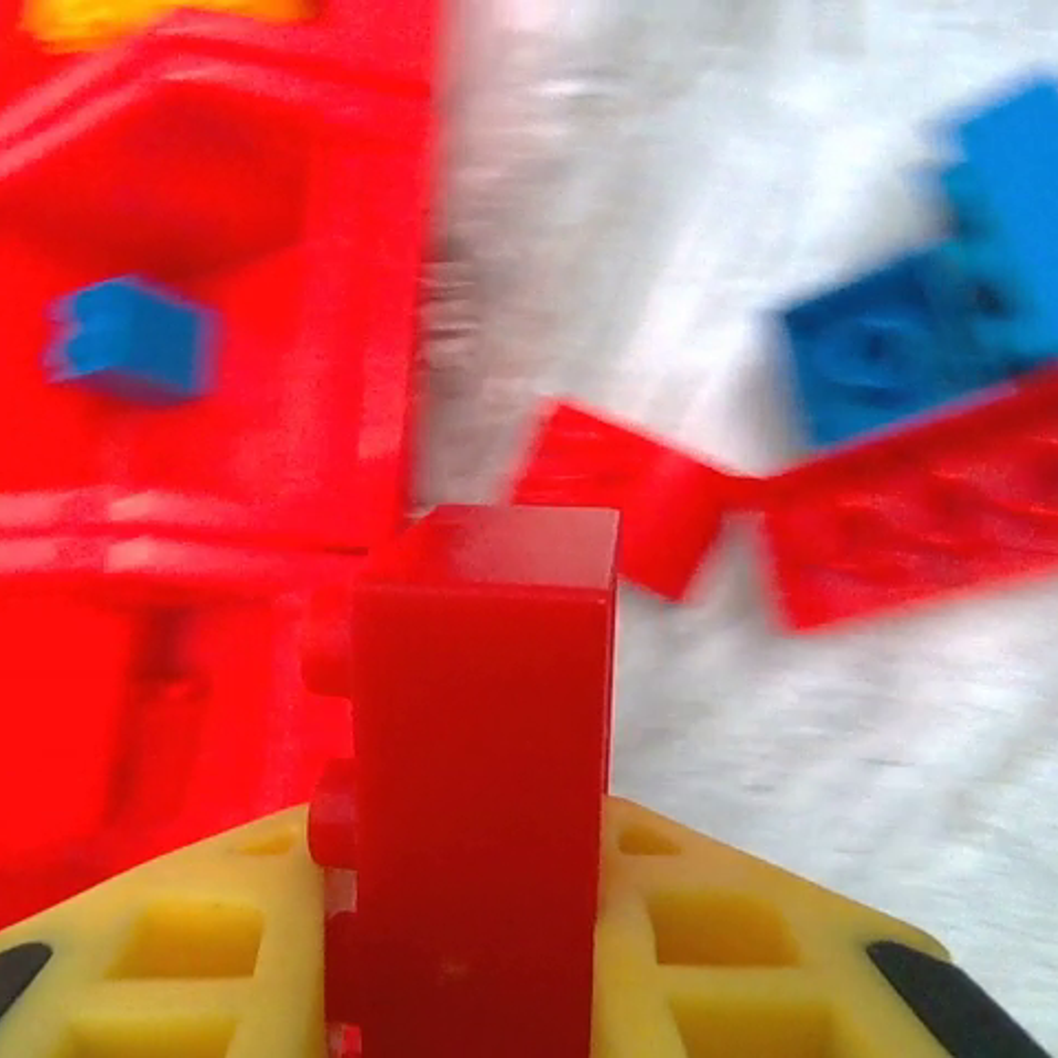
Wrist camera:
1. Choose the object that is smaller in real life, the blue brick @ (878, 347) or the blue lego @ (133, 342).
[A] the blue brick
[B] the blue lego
[A]
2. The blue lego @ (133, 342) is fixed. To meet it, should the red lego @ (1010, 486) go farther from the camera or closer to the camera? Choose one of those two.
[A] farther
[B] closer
[A]
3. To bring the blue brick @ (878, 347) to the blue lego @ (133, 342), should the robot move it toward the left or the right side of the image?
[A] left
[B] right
[A]
